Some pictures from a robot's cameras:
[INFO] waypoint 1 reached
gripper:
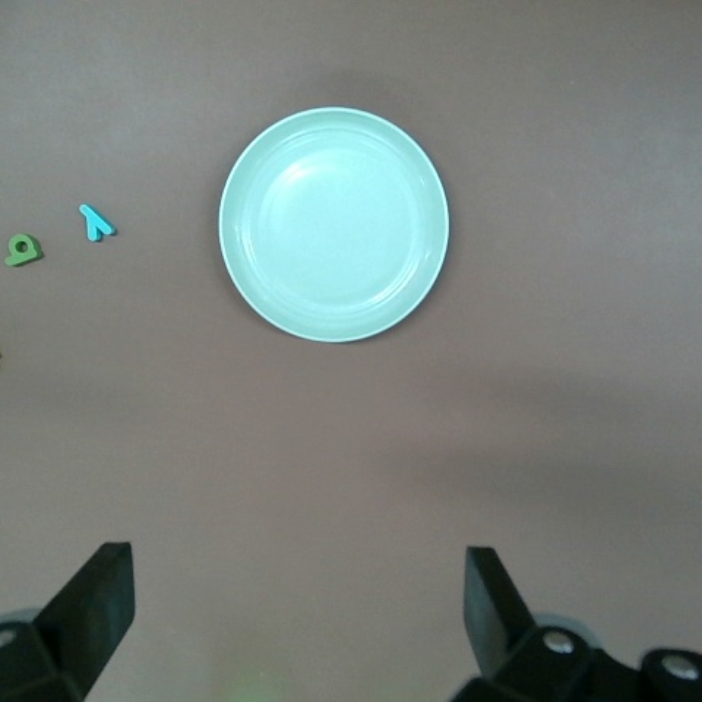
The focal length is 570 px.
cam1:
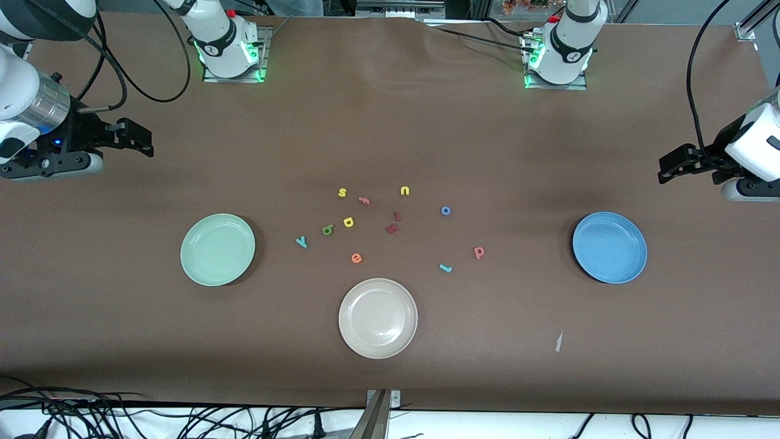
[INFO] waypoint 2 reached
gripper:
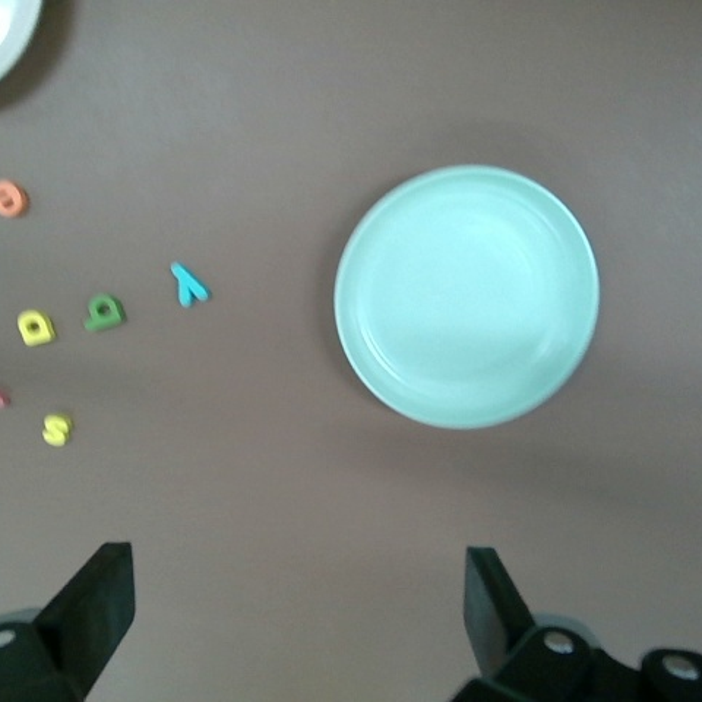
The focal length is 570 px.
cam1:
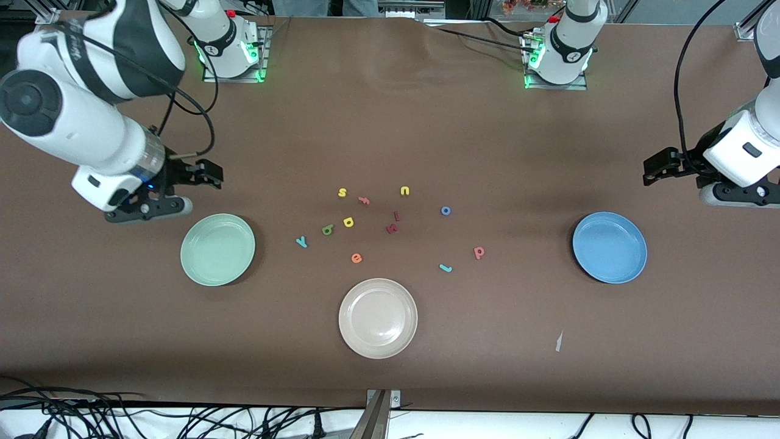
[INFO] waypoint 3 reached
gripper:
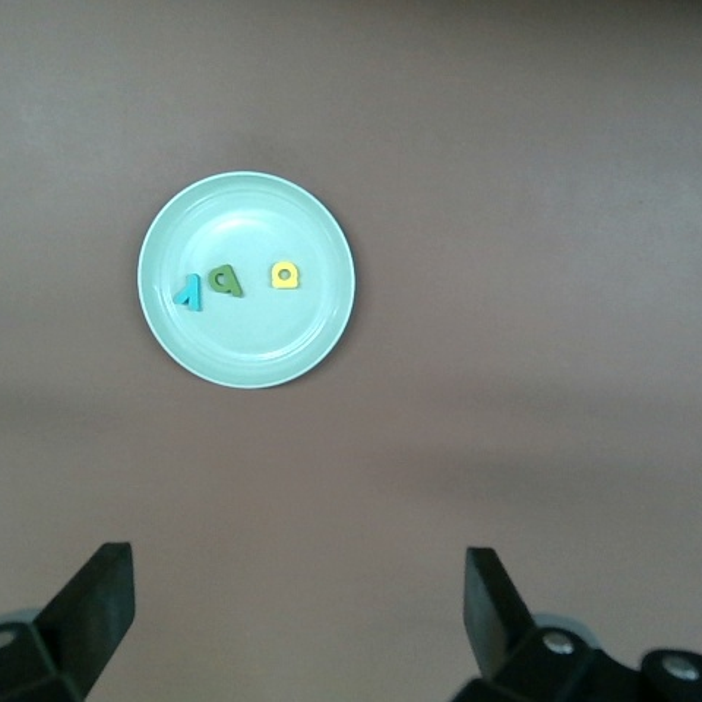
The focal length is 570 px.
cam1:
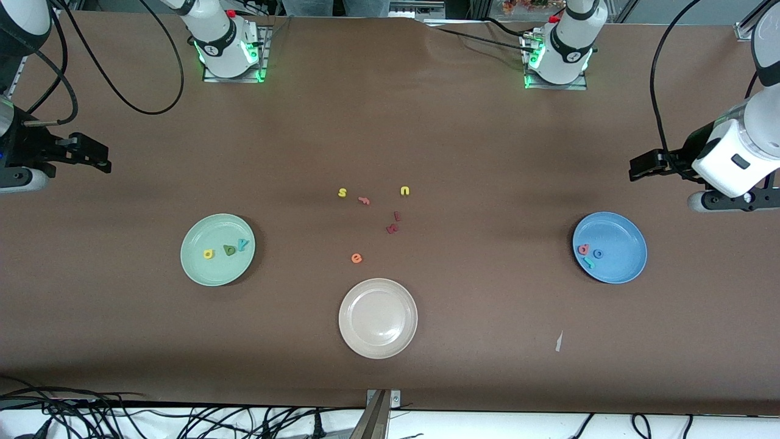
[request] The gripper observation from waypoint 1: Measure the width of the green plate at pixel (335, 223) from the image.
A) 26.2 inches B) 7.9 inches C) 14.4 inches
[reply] B
